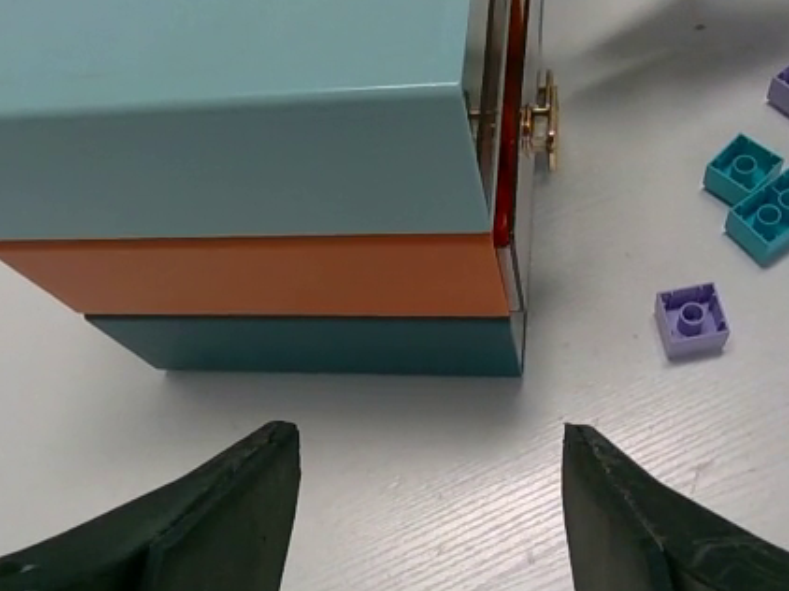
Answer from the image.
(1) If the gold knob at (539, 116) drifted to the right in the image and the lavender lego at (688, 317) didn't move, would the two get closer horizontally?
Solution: yes
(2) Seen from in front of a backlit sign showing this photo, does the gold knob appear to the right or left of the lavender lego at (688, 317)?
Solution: left
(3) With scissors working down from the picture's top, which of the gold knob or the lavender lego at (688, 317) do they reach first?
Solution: the gold knob
